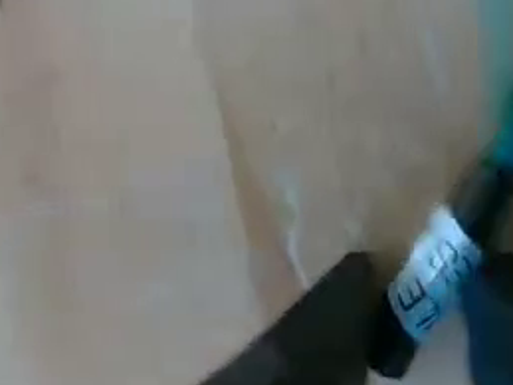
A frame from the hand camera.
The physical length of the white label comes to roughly 1.5 cm.
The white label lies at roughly 9.2 cm from the camera.
